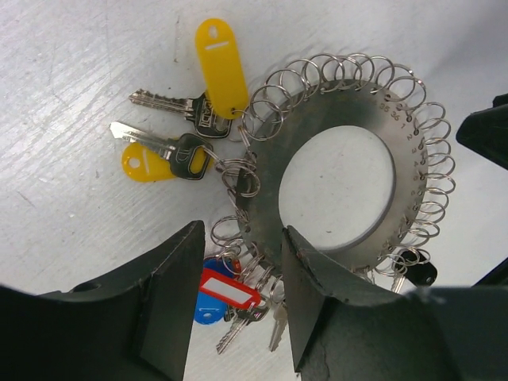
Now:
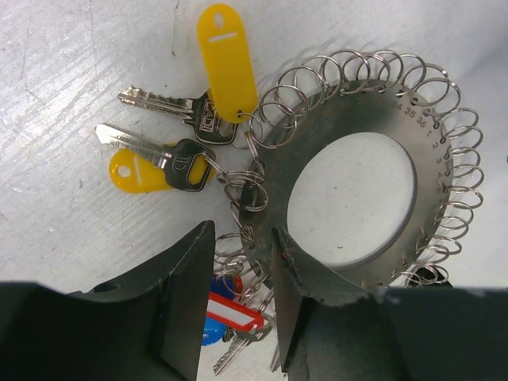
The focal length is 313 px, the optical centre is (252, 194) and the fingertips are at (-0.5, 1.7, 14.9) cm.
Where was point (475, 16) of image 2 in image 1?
[436, 23]
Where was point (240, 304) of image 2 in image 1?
[238, 282]
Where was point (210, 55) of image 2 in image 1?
[207, 61]
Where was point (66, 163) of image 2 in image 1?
[85, 156]
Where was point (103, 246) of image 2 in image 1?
[116, 230]
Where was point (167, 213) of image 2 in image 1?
[171, 200]
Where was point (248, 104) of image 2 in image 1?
[240, 102]
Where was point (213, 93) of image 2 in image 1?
[209, 93]
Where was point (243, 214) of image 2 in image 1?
[239, 200]
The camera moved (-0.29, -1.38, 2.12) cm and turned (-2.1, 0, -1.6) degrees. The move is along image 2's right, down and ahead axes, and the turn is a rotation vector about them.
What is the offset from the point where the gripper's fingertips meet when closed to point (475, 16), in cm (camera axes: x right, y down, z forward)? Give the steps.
In image 1: (436, 23)
Lens distortion: small
Without the rotation = (436, 23) rotated by (2.1, 0, 1.6) degrees = (445, 13)
Parallax in x = 445 − 475 = -30 px
Pixels from centre = 445 − 252 = 193 px
Depth = (focal length × move right − pixels from centre × move ahead) / parallax = (313 × (-0.29) − 193 × 2.12) / (-30) = (-90.77 − 409.16) / (-30) = -499.93 / (-30) = 16.7 cm
Right of the camera = (x − centre x) × depth / focal length = (475 − 252) × 16.7 / 313 = 11.9 cm
Down from the camera = (y − centre y) × depth / focal length = (16 − 194) × 16.7 / 313 = -9.5 cm
Offset = (right, down, depth) − fingertips = (11.9, -9.5, 16.7) − (-0.5, 1.7, 14.9) = (12.4, -11.2, 1.8) cm
Is that point where the fingertips would close? no
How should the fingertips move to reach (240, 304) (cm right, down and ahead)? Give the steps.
In image 1: (238, 282)
Lens distortion: small
Without the rotation = (238, 282) rotated by (2.1, 0, 1.6) degrees = (236, 269)
Parallax in y = 269 − 304 = -35 px
Pixels from centre = 269 − 194 = 75 px
Depth = (focal length × move down − pixels from centre × move ahead) / parallax = (313 × (-1.38) − 75 × 2.12) / (-35) = (-431.94 − 159) / (-35) = -590.94 / (-35) = 16.9 cm
Right of the camera = (x − centre x) × depth / focal length = (240 − 252) × 16.9 / 313 = -0.6 cm
Down from the camera = (y − centre y) × depth / focal length = (304 − 194) × 16.9 / 313 = 5.9 cm
Offset = (right, down, depth) − fingertips = (-0.6, 5.9, 16.9) − (-0.5, 1.7, 14.9) = (-0.1, 4.2, 2.0) cm
Is that point where the fingertips would close? no
